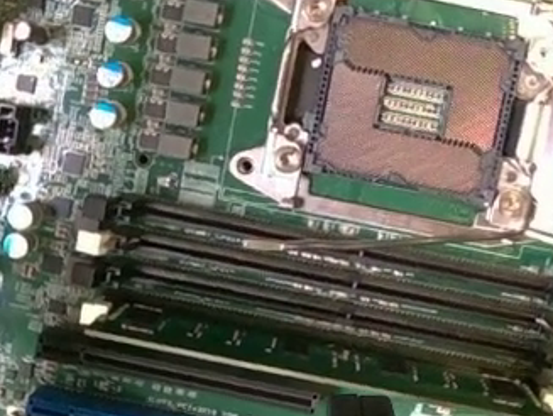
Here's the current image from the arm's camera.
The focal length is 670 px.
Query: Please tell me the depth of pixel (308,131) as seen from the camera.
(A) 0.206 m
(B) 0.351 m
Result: (A) 0.206 m
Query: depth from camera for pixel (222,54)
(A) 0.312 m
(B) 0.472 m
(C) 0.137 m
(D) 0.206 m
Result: (D) 0.206 m
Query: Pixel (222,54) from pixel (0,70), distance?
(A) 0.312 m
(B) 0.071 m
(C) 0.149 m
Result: (B) 0.071 m
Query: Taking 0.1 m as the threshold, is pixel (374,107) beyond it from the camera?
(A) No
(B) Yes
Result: (B) Yes
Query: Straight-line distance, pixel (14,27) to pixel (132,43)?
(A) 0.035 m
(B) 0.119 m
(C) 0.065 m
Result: (A) 0.035 m
